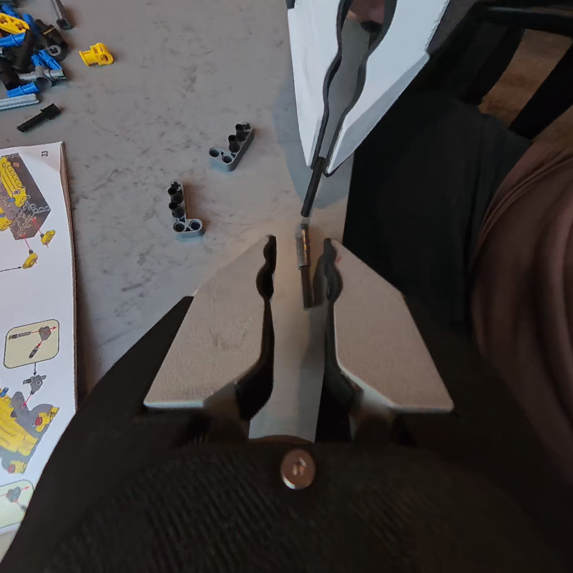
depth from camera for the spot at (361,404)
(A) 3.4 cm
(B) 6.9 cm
B
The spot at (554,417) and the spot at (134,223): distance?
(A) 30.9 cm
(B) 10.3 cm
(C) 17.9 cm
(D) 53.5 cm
A
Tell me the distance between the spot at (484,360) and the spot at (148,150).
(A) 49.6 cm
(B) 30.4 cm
B
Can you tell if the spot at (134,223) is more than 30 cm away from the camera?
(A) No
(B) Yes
A
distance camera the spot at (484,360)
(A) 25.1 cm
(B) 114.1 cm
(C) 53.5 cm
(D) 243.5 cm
A
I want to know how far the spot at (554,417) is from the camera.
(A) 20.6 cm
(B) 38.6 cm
A
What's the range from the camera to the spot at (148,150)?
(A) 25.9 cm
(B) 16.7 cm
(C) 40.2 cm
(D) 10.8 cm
B
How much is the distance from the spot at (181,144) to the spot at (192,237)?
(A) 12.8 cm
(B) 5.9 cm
B
